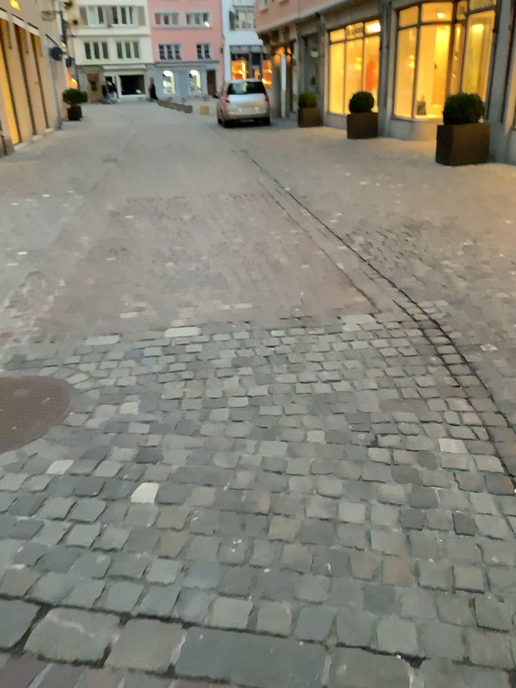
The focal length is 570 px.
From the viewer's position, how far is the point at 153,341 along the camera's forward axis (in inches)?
131

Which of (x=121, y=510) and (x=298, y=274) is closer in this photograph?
(x=121, y=510)

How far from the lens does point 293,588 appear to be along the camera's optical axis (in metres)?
1.62

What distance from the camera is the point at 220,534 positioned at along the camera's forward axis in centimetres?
182

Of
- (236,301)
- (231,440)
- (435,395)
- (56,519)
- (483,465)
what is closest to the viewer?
(56,519)

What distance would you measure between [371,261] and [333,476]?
2.88 meters

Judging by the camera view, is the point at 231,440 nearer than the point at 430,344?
Yes

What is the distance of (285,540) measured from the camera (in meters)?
1.79

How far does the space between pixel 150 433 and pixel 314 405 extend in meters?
0.73

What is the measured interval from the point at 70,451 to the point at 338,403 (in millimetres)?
1175

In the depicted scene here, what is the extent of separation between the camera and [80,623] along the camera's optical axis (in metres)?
1.52

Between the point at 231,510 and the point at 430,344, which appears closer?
the point at 231,510

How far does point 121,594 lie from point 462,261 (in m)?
3.77

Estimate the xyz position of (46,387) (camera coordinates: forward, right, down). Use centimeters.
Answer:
(285, -105, 25)

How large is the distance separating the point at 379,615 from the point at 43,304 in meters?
3.36

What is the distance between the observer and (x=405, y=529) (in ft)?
5.96

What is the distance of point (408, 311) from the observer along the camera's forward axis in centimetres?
367

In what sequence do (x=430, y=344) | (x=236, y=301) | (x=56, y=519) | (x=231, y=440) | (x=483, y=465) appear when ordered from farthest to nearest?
(x=236, y=301)
(x=430, y=344)
(x=231, y=440)
(x=483, y=465)
(x=56, y=519)

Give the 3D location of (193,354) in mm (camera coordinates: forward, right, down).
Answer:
(3127, -347, 100)

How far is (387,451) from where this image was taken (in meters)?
2.23

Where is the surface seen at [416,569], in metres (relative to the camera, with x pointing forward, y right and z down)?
(1.66, 0.46, 0.68)

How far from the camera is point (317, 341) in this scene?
10.6 ft

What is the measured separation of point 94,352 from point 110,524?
4.99ft
